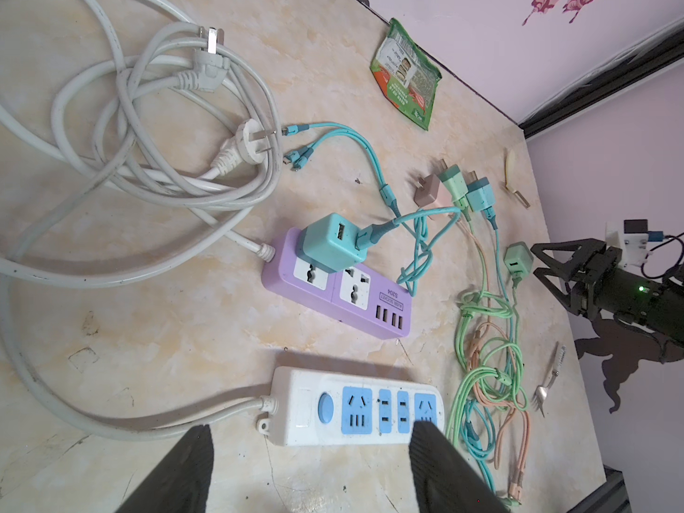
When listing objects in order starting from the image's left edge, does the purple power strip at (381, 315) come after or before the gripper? after
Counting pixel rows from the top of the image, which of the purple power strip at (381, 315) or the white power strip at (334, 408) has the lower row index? the purple power strip
